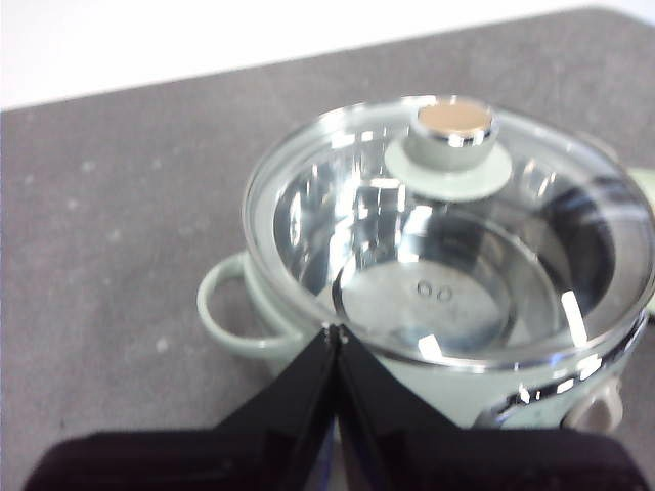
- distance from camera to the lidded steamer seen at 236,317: 39.6cm
